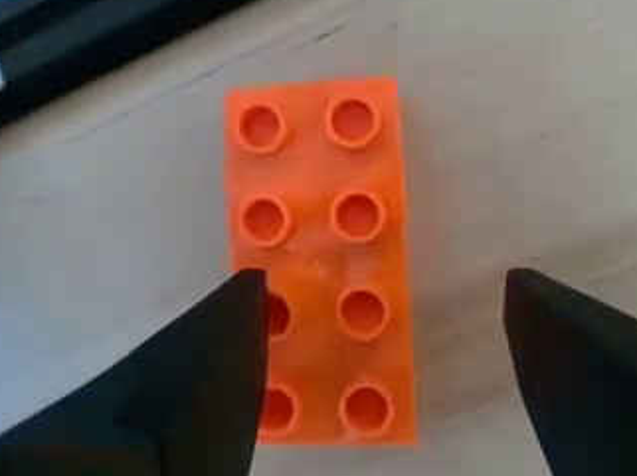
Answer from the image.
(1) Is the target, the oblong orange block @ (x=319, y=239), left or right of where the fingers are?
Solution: Left.
